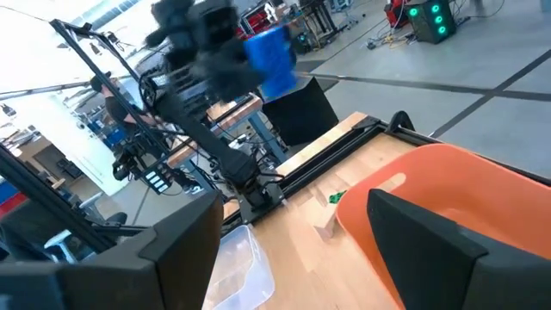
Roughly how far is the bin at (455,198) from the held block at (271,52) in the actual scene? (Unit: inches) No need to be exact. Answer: about 13 inches
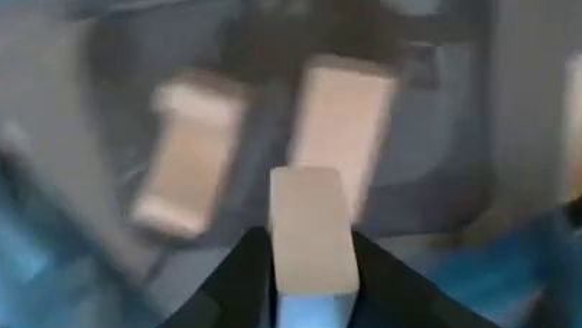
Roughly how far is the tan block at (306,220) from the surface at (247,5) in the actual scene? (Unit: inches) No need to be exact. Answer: about 5 inches
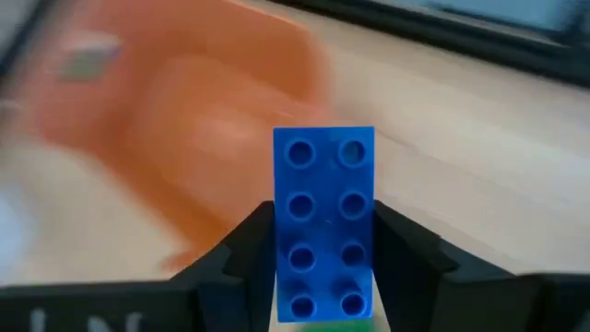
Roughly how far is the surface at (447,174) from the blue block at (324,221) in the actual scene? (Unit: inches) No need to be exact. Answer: about 8 inches
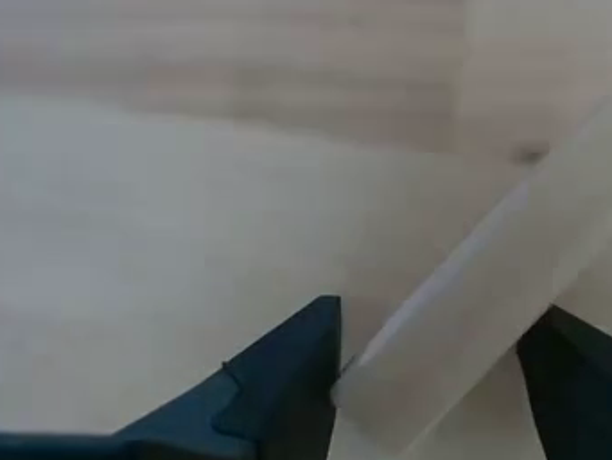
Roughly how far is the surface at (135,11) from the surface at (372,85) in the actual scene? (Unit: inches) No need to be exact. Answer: about 2 inches
